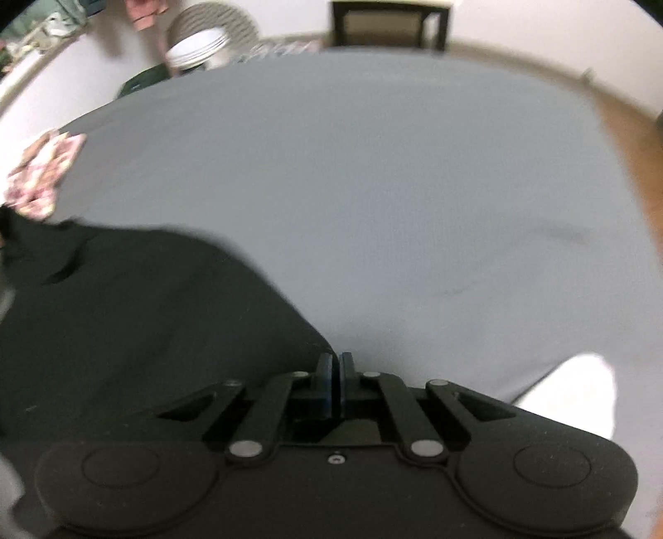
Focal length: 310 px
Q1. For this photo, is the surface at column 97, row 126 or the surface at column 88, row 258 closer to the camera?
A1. surface at column 88, row 258

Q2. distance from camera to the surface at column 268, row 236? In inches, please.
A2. 8.7

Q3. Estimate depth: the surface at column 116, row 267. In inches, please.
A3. 8.3

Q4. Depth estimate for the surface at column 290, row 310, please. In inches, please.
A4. 7.6

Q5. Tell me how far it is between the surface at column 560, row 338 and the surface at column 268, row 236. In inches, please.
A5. 8.9

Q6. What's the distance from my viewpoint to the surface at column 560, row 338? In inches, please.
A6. 6.9

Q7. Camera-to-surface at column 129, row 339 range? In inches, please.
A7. 7.4

